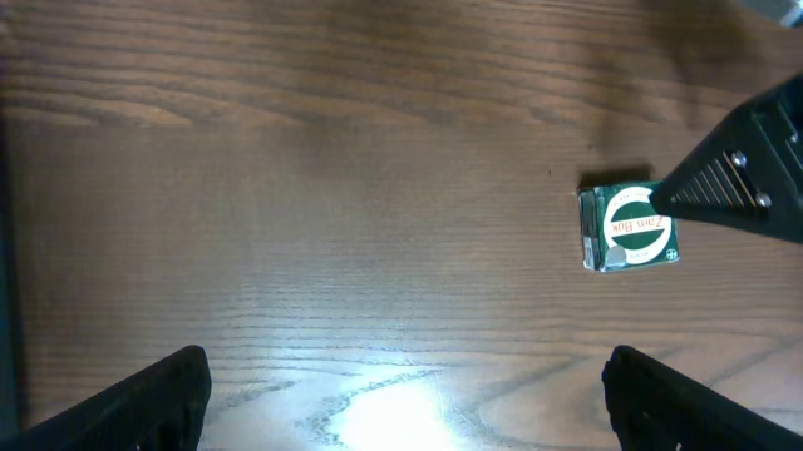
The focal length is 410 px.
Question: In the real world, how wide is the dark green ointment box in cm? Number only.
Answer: 6.6

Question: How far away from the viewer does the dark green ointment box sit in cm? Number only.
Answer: 29.2

